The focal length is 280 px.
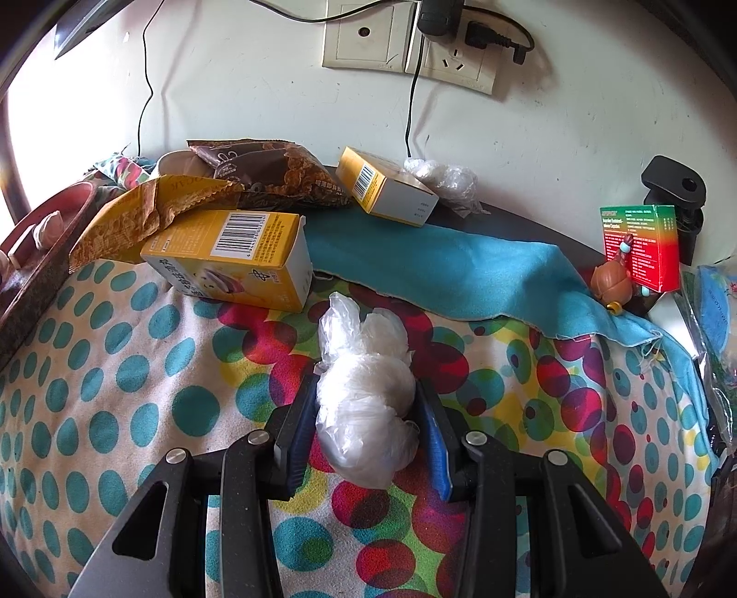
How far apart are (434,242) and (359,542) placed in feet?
1.113

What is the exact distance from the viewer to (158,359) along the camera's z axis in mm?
222

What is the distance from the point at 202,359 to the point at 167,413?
0.062m

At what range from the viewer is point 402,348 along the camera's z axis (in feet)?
0.386

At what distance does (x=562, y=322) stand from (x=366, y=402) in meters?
0.325

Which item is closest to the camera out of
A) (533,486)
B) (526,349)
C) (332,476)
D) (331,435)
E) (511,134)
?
(533,486)

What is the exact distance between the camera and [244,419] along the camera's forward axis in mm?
204

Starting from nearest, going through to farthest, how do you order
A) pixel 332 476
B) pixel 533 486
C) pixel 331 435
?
pixel 533 486 < pixel 331 435 < pixel 332 476

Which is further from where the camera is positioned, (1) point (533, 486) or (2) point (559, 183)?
(2) point (559, 183)

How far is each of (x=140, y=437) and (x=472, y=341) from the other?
1.088 feet

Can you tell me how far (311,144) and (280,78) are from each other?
0.166m

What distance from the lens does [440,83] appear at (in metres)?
0.365

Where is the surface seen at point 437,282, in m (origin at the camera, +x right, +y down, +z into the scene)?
(0.078, -0.033, 0.314)

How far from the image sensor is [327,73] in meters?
0.384

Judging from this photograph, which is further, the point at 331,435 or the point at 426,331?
the point at 426,331

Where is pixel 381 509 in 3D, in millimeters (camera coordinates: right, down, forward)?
(9, 147, 173)

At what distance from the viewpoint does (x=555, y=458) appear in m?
0.064

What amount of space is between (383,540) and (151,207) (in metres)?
0.345

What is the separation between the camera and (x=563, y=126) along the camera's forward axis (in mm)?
351

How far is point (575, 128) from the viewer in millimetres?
343

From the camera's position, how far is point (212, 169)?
0.317m

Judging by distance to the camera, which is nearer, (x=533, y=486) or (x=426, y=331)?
(x=533, y=486)

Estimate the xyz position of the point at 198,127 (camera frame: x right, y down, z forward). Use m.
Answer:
(-0.411, -0.446, 0.480)
